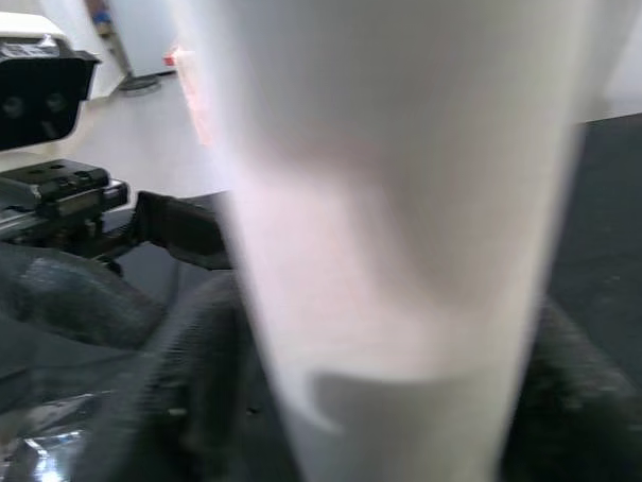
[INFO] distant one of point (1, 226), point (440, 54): point (1, 226)
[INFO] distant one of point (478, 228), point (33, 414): point (33, 414)
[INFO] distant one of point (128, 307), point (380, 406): point (128, 307)
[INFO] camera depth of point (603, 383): 2.3 in
